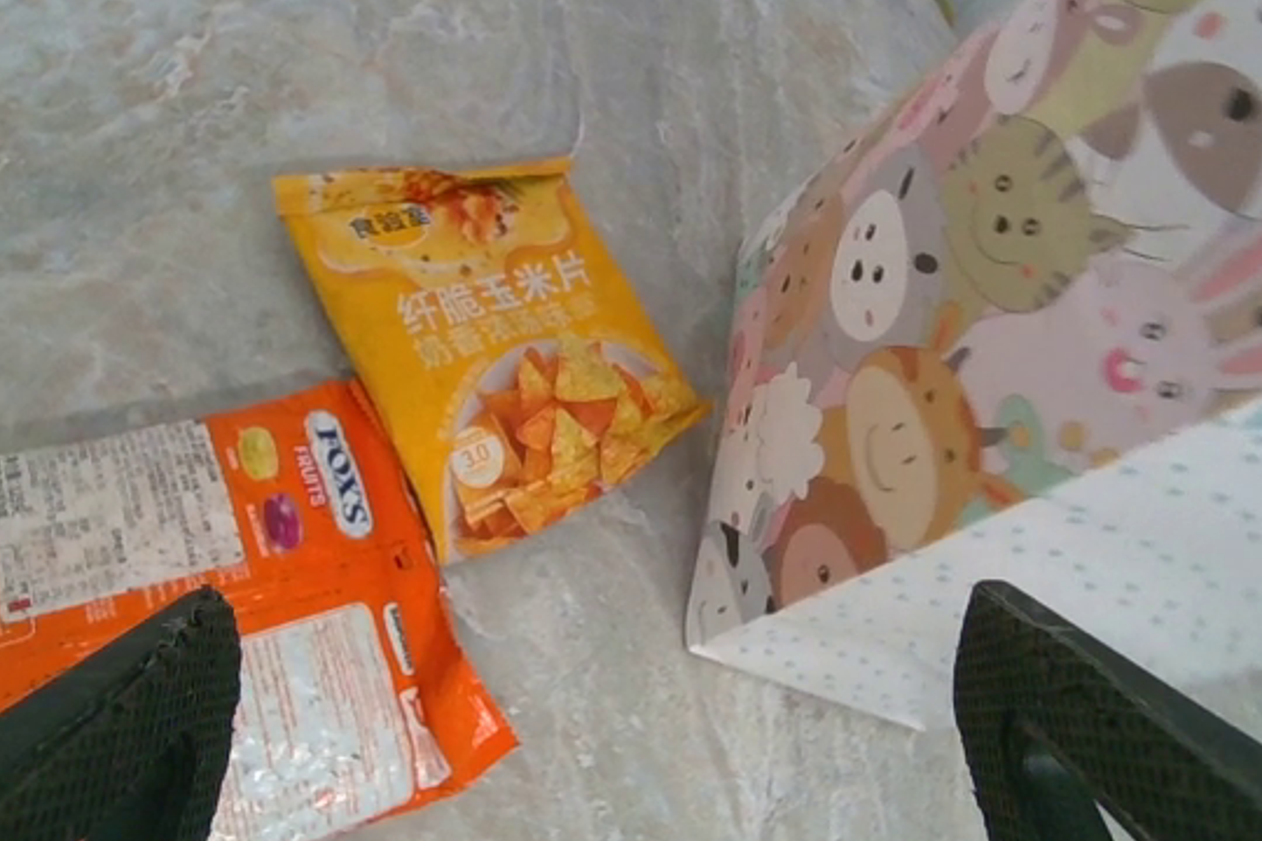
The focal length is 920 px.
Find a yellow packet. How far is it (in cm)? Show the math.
Position in the image: (484, 351)
Opposite edges: (429, 172), (582, 503)
Size in pixels = sqrt((582 - 429)^2 + (503 - 172)^2) = 365 px
Real size: about 14.1 cm
Distance from the camera = focal length * real size / size in pixels = 920 * 14.1 / 365 = 35.5 cm
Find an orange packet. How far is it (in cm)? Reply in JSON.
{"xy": [218, 552], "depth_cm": 25.5}
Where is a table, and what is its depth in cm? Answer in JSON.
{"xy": [195, 36], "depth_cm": 36.6}
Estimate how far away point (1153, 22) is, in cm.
20.5
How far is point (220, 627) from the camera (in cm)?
9.2
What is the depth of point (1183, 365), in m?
0.19
